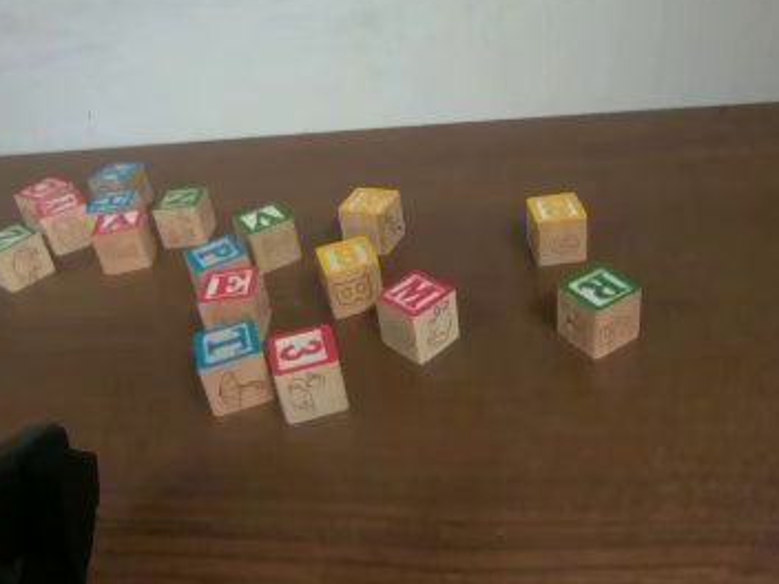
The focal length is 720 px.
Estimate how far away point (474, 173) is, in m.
0.54
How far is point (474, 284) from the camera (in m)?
0.42
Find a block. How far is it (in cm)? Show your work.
Pixel: (600, 295)
Edge pixels: (599, 266), (599, 357)
Apparent span = 357 - 266 = 91 px
Real span ≈ 4.5 cm
Distance from the camera = focal length * real span / apparent span = 720 * 4.5 / 91 = 35.6 cm
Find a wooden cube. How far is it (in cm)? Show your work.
Pixel: (419, 319)
Edge pixels: (417, 273), (417, 361)
Apparent span = 361 - 273 = 88 px
Real span ≈ 4.5 cm
Distance from the camera = focal length * real span / apparent span = 720 * 4.5 / 88 = 36.8 cm
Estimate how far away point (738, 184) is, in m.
0.49
